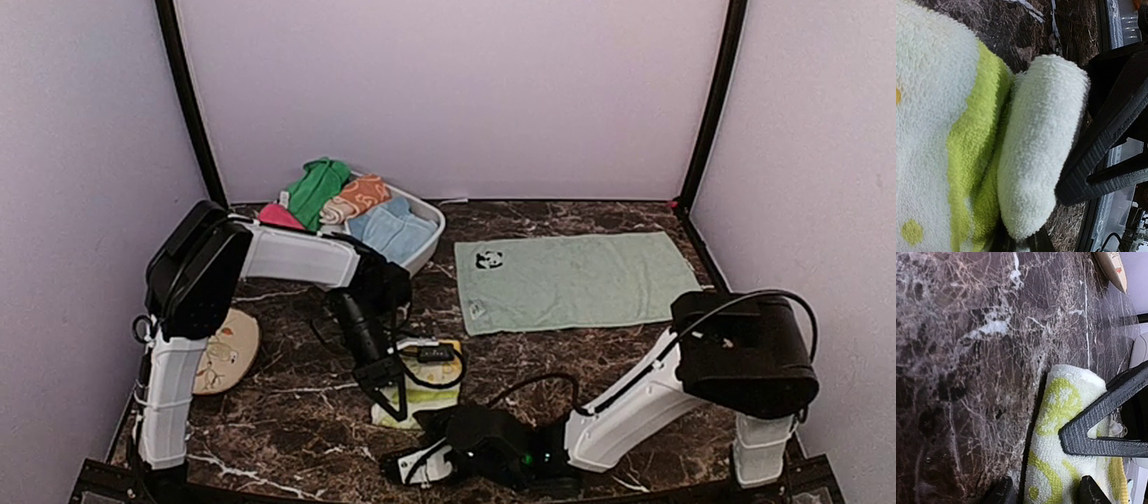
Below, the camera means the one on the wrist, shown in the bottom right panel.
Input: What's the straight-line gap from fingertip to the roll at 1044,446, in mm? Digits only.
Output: 21
